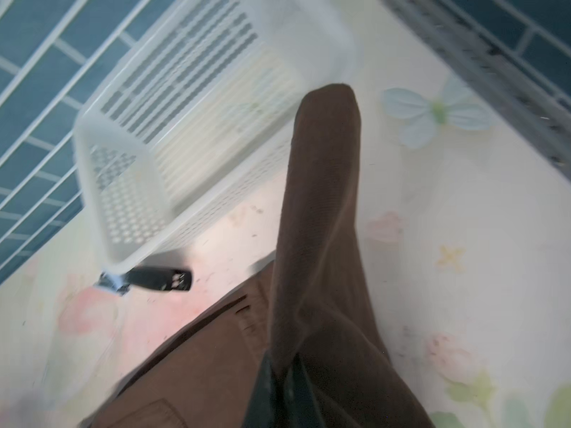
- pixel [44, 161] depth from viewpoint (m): 0.420
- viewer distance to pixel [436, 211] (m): 0.264
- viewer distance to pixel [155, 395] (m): 0.324
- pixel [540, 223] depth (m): 0.233
